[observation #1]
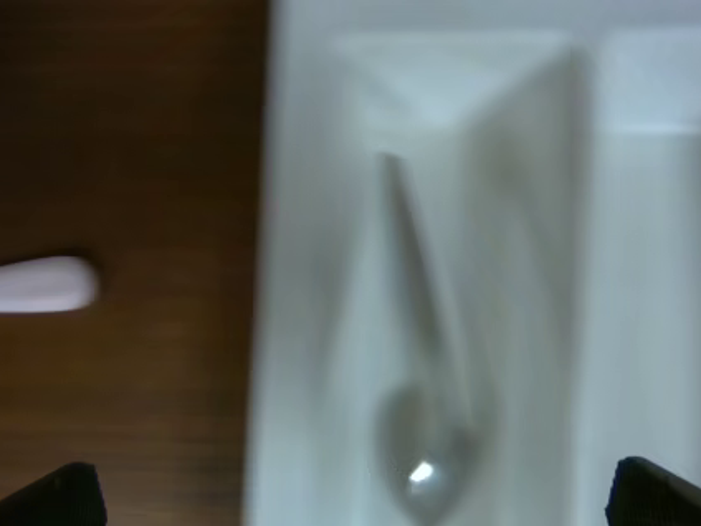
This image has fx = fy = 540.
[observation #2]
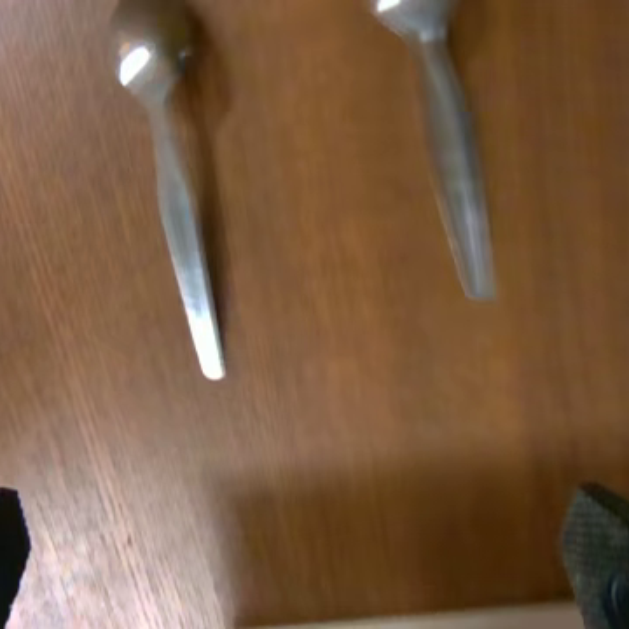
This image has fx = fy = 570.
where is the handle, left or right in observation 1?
left
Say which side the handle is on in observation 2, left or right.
left
